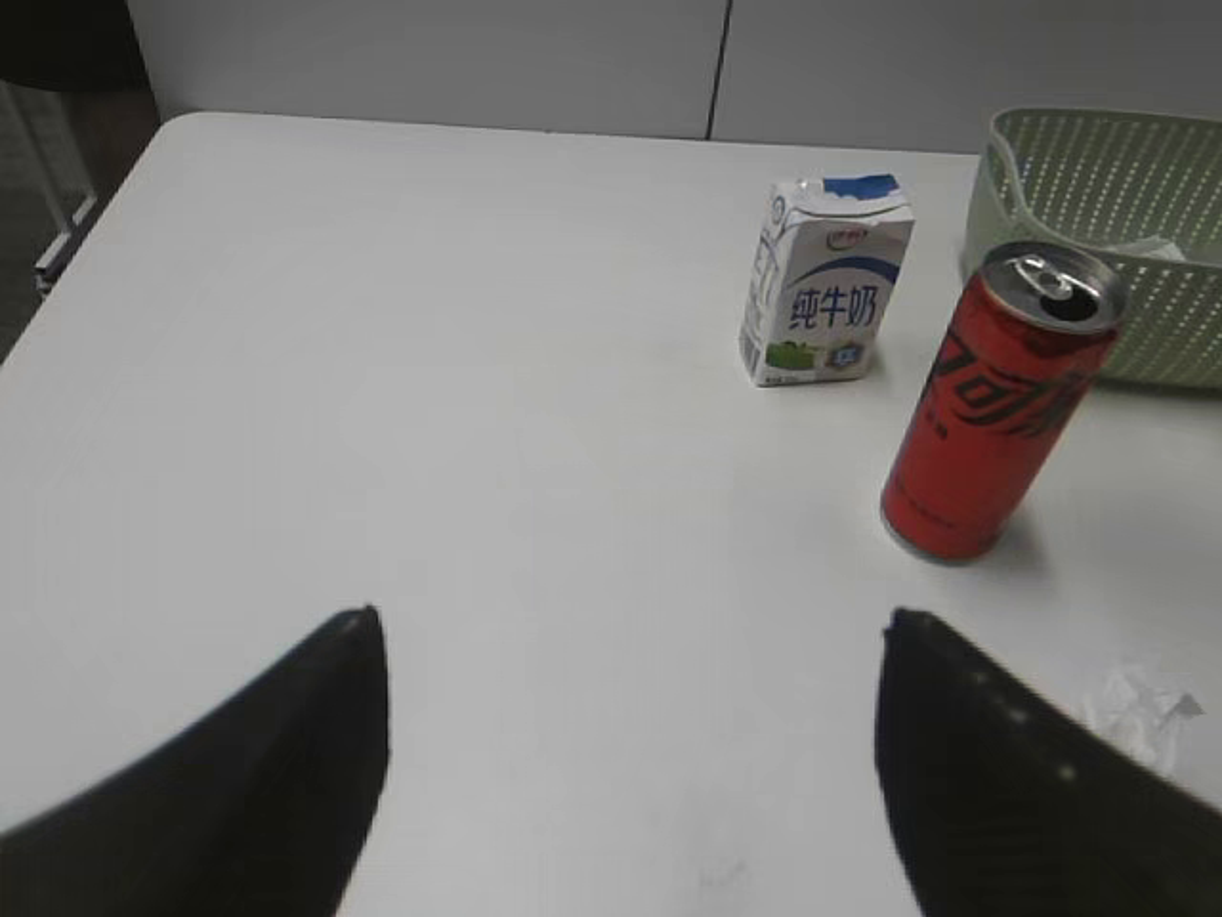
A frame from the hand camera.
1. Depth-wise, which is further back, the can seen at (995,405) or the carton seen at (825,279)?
The carton sits farther back.
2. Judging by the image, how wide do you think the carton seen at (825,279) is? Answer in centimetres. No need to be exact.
Probably around 7 cm.
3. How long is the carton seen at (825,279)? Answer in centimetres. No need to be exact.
Roughly 11 cm at its longest.
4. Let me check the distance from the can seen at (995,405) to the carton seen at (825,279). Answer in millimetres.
I'd say 121 mm.
